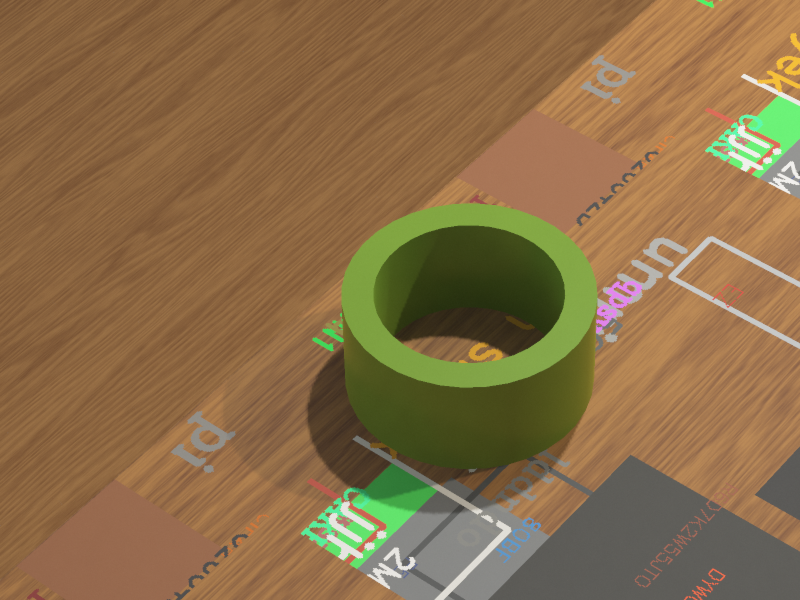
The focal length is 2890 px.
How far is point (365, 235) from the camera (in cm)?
246.8
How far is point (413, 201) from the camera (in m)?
2.50
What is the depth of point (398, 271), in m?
1.17
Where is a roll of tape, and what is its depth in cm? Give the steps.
Location: (467, 275)
Edge pixels: (469, 204), (469, 468)
Apparent size = 468 - 204 = 264 px
True size ≈ 11.1 cm
Distance from the camera = focal length * true size / apparent size = 2890 * 11.1 / 264 = 121.5 cm
